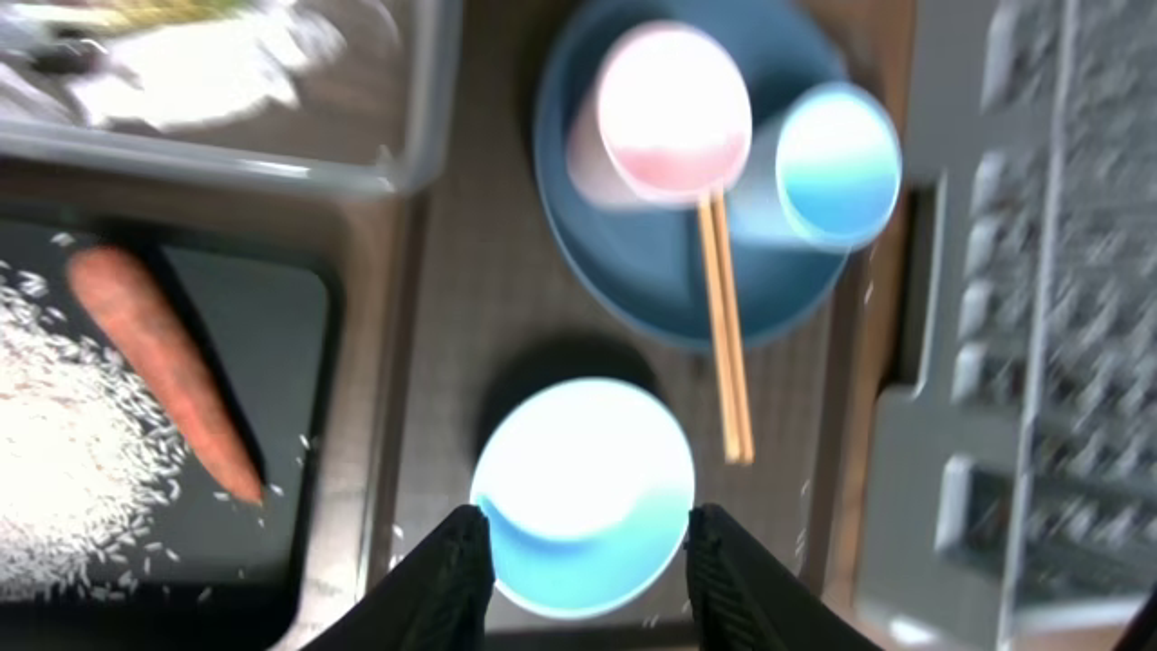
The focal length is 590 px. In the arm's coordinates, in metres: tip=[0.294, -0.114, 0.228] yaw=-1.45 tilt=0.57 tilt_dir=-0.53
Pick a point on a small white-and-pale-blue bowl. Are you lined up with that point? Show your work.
Small white-and-pale-blue bowl: at (584, 476)
Spot straight below the gripper: (422, 384)
Offset right in the picture ≈ 0.092 m
Offset up in the picture ≈ -0.056 m
Picture right, in the arm's axes = (cos(yaw), sin(yaw)) = (cos(-1.45), sin(-1.45)) = (0.121, -0.993)
Picture up, in the arm's axes = (-sin(yaw), cos(yaw)) = (0.993, 0.121)
Move = offset right × picture right + offset up × picture up = 0.092 × (0.121, -0.993) + (-0.056) × (0.993, 0.121) = (-0.044, -0.098) m
Target = tip + move = (0.294, -0.114) + (-0.044, -0.098) = (0.250, -0.212) m
Length of the move = √((-0.044)² + (-0.098)²) = 0.107 m
Lined up (within 0.02 m)? 0.107 ≥ 0.02, so no
